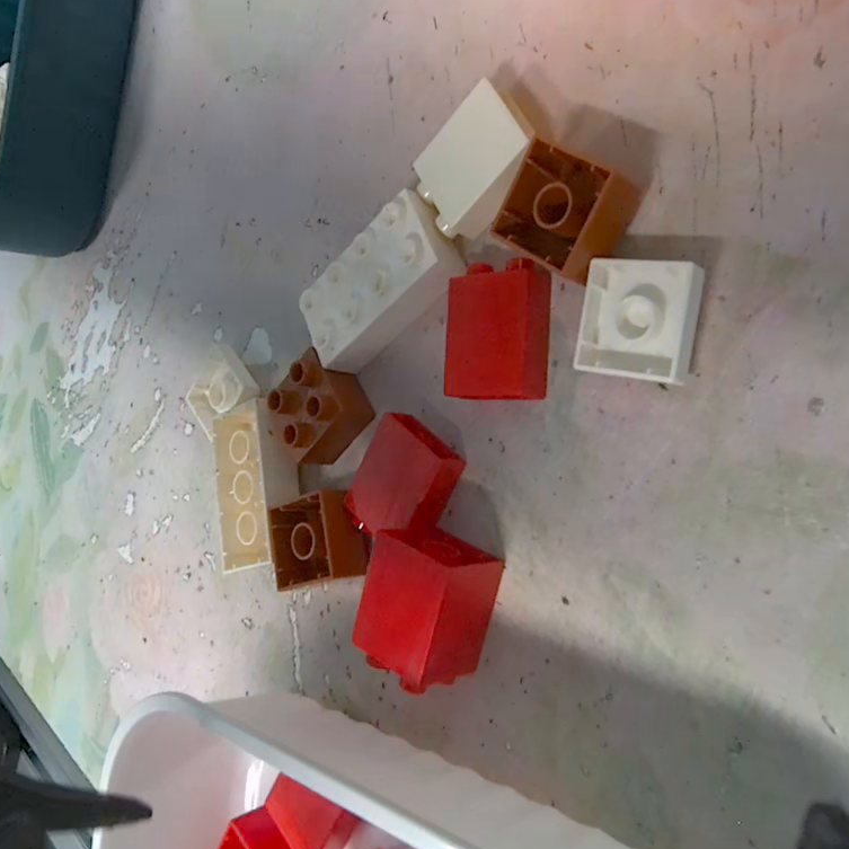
### What would you say the width of the cream oblong plastic brick at pixel (392, 270) is (inches)?
1.4 in

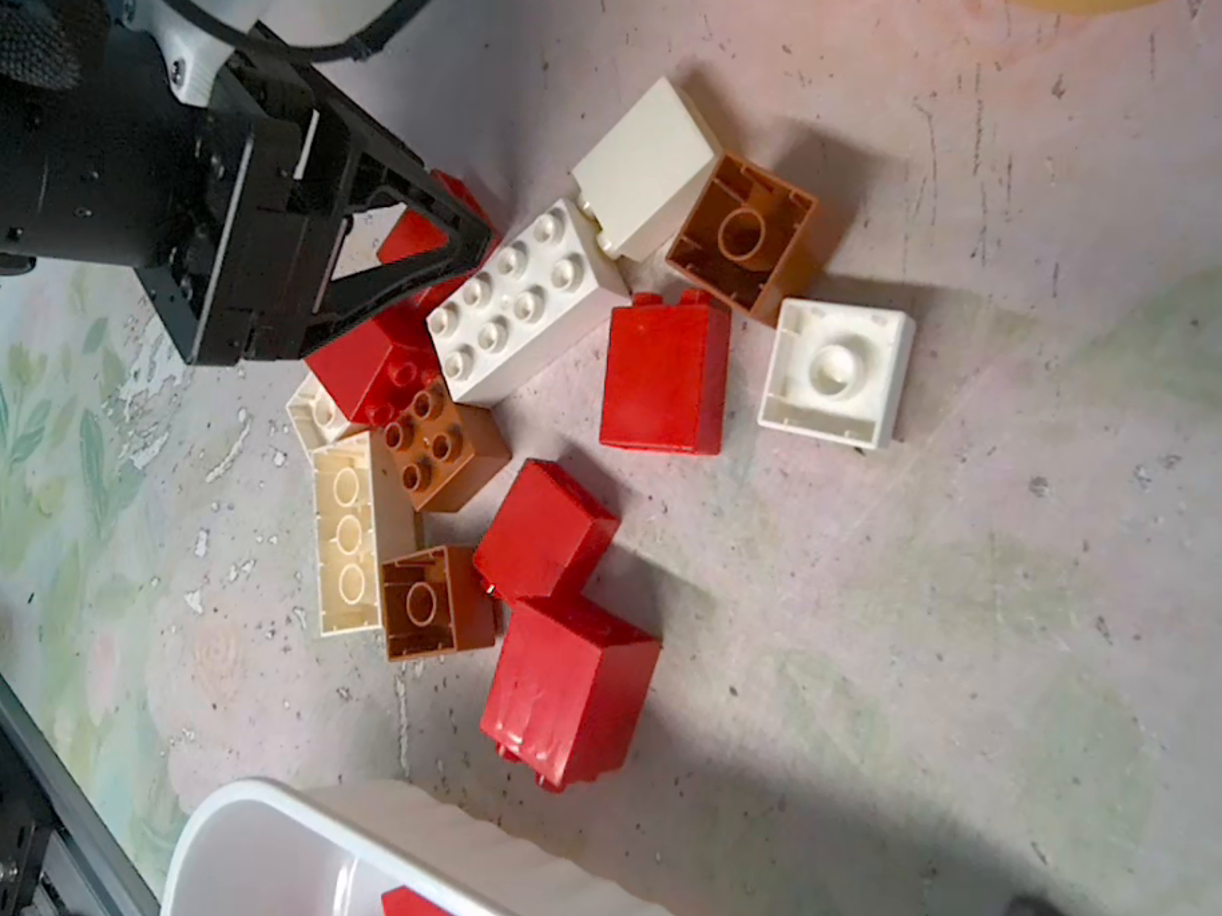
### What would you say the width of the brown lego at pixel (740, 252) is (inches)?
1.4 in

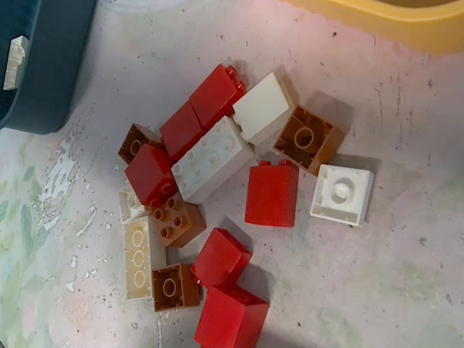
### What would you say the width of the red lego at pixel (272, 181) is (inches)?
1.3 in

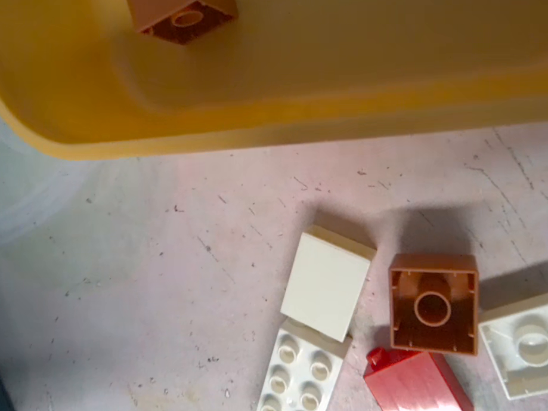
### What would you say the width of the small white square brick at pixel (331, 263) is (inches)?
1.3 in

